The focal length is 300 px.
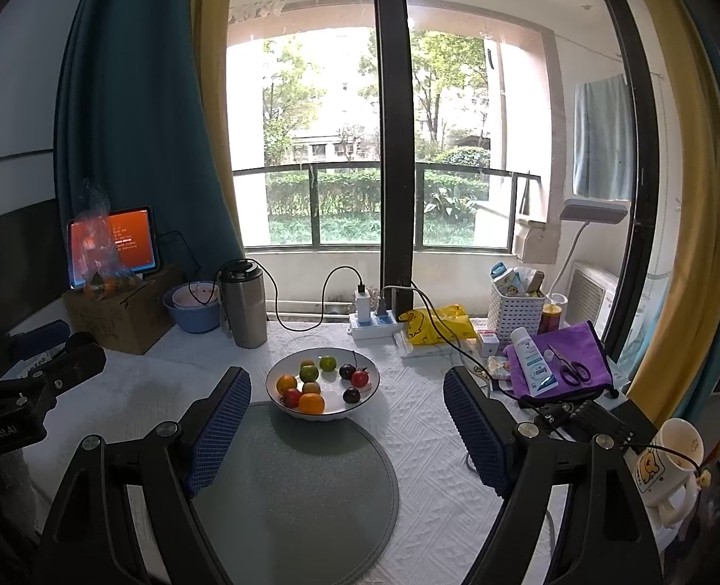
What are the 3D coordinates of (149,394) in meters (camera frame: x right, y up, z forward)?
(-0.367, -0.183, 0.400)

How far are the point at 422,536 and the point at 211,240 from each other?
0.668 metres

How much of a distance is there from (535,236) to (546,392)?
190.8 cm

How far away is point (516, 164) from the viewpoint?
6.582 feet

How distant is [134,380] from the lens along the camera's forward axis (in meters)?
0.422

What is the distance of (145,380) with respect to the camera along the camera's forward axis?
1.412 feet

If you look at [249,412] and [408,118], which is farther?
[408,118]

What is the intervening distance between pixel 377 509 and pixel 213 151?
0.636 metres

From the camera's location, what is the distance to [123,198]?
547 millimetres

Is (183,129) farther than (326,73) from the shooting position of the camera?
No

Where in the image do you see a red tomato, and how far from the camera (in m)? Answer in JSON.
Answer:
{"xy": [359, 378], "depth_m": 0.454}

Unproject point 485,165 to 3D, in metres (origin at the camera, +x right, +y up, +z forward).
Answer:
(1.015, 1.013, 2.057)

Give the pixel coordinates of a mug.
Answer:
(672, 464)

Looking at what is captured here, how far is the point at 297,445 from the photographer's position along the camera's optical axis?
1.148 ft

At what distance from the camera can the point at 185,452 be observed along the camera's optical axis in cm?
6.6

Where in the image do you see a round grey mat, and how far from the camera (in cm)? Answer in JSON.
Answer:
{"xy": [298, 498], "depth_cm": 27.4}

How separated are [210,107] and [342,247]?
1751mm

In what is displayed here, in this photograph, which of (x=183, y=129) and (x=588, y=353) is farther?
(x=183, y=129)

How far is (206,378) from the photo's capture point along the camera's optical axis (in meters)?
0.466

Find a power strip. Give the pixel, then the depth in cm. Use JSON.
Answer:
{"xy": [375, 325], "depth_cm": 60.9}

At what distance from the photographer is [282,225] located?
212.5 cm
